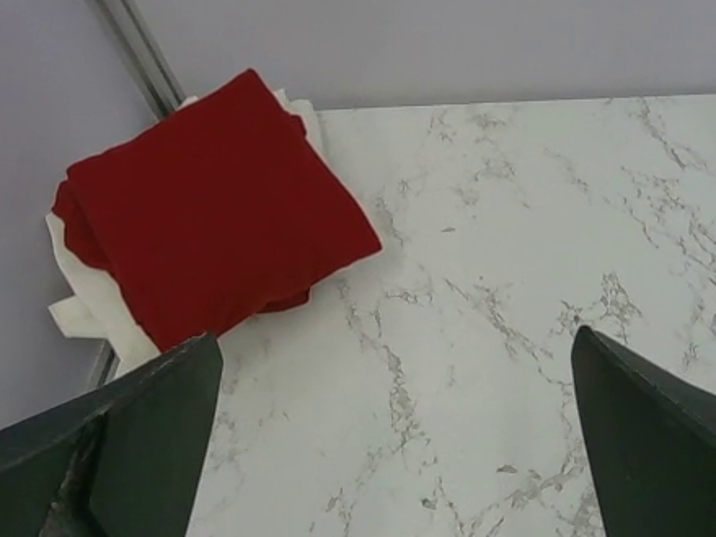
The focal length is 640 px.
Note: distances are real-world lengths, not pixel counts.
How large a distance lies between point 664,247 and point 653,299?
5.6 centimetres

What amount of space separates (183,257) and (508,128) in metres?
0.35

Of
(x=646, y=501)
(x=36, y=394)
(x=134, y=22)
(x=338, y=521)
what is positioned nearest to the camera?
(x=646, y=501)

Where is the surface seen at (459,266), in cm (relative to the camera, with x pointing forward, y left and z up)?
(56.9, -9.1, 0.2)

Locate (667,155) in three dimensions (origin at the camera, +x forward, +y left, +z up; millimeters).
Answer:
(592, -297, 108)

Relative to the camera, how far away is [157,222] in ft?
1.69

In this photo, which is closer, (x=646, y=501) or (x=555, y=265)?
(x=646, y=501)

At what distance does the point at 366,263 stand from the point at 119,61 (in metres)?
0.34

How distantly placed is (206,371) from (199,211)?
39.3 cm

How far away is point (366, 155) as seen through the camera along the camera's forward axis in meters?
0.67

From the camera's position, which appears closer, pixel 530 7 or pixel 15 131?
pixel 15 131

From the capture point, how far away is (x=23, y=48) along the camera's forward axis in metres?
0.56

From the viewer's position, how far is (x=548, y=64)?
0.64 metres

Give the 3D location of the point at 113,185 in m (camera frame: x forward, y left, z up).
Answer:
(0.529, 0.197, 0.067)

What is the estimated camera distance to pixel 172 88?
0.73 m

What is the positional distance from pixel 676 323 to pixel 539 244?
0.13m

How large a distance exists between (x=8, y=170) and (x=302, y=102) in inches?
11.36

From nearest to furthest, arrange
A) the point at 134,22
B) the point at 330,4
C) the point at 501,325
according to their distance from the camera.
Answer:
the point at 501,325
the point at 330,4
the point at 134,22

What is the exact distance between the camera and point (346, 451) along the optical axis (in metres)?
0.50

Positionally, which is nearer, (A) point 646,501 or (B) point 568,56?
(A) point 646,501

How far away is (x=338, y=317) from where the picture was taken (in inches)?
22.28

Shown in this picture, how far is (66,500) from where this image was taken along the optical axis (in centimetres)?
8.4

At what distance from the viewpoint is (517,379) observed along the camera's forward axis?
1.637 ft
